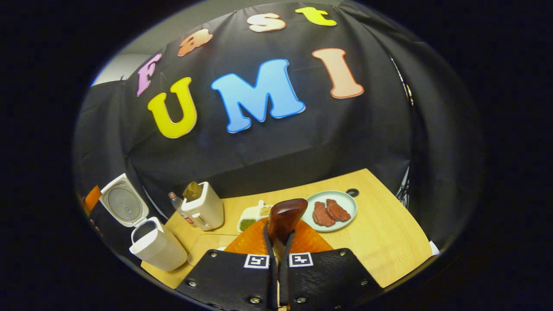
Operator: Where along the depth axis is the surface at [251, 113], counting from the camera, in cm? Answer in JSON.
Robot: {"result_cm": 53.3}
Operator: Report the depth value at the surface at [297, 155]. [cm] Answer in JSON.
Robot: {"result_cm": 59.2}
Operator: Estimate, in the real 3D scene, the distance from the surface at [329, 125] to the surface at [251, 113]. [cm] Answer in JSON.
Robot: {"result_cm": 33.0}
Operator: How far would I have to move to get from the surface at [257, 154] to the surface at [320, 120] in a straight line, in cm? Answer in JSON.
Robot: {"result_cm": 31.5}
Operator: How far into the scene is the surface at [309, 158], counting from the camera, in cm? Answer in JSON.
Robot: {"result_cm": 59.5}
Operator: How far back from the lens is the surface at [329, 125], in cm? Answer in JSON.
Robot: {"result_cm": 53.4}
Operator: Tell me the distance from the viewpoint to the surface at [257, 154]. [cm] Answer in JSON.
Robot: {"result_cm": 60.0}
